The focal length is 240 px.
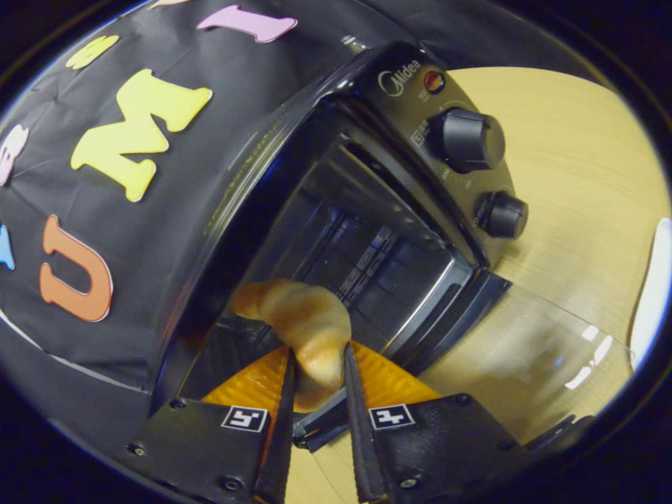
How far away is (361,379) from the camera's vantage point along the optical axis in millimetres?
91

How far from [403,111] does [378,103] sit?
0.041ft

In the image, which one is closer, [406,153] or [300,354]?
[406,153]

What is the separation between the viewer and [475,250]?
15.8cm

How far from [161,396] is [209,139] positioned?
1.788ft

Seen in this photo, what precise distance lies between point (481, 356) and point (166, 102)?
741 millimetres

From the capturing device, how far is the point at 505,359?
0.439ft

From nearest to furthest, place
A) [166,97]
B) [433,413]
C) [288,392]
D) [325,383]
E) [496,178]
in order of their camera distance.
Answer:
[433,413]
[288,392]
[325,383]
[496,178]
[166,97]

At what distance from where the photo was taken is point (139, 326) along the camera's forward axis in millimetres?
469

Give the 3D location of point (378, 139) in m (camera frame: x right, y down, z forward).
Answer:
(0.018, -0.051, 0.086)

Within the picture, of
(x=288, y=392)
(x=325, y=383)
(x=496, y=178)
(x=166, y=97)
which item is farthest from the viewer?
(x=166, y=97)

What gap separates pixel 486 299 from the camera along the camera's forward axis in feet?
0.55

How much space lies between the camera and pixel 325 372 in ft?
0.34

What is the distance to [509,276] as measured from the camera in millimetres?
176

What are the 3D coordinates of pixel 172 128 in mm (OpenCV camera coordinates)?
(-365, -326, 377)

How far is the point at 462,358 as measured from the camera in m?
0.16

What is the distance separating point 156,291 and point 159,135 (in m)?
0.44

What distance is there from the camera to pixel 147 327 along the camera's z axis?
480 mm

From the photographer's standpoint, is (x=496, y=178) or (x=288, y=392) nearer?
(x=288, y=392)

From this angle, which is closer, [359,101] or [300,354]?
[359,101]

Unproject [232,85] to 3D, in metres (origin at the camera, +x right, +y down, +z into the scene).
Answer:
(-0.233, -0.451, 0.388)

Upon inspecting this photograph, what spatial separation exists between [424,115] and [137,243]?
0.62 meters

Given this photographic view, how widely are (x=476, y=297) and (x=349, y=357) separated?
5.17 inches
